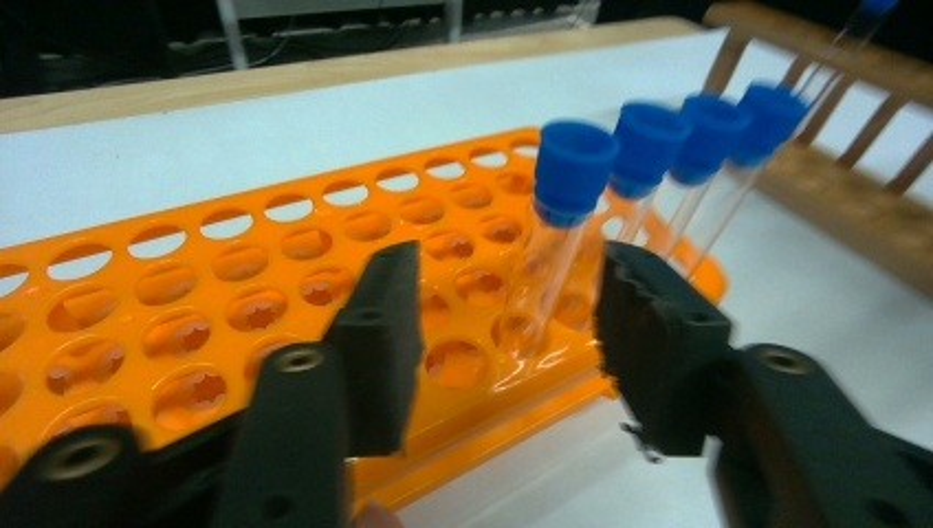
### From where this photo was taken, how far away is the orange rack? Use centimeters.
14.7

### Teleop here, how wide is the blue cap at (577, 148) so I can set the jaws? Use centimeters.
1.5

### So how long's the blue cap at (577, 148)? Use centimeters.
2.2

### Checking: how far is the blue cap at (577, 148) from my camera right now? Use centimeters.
10.0

